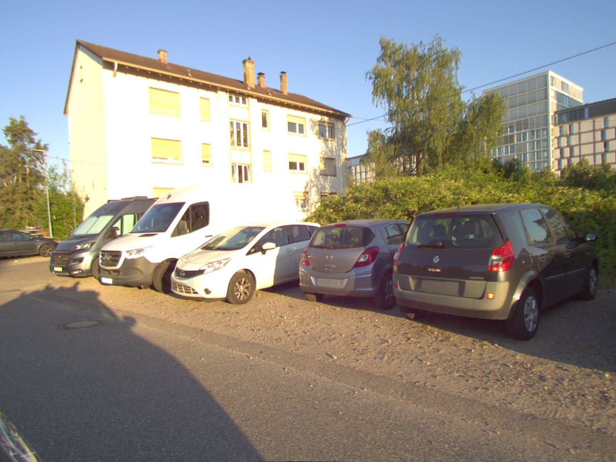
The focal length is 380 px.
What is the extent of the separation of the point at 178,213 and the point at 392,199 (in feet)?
22.3

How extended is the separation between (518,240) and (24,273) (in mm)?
15951

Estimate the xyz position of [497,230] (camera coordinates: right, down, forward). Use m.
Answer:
(2.27, -0.01, 4.63)

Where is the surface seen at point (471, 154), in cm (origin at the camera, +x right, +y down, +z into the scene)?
(819, -374, 1938)

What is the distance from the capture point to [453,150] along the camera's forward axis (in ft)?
66.8

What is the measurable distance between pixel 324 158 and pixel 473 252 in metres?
26.5

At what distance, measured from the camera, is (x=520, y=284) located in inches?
173

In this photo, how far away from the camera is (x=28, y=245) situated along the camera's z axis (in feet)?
64.4

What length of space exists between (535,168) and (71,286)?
21.5 m

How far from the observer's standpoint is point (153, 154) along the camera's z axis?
21.7 m

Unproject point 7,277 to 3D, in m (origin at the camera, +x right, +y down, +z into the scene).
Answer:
(-10.47, 1.56, 13.21)

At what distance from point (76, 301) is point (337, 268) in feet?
20.7

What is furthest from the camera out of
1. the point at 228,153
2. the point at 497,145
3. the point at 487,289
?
the point at 228,153

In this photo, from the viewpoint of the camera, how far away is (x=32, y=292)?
402 inches

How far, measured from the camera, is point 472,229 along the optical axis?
463 cm

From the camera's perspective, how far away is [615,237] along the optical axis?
26.1ft

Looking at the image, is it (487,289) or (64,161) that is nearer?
(487,289)

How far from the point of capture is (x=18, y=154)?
58058mm

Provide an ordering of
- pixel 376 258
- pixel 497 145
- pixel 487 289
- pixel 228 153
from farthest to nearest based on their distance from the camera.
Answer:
pixel 228 153 → pixel 497 145 → pixel 376 258 → pixel 487 289

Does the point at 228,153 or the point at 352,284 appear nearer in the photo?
the point at 352,284

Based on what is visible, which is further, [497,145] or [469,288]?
[497,145]

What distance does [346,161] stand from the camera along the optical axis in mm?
31957

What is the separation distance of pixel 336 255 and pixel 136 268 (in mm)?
4623
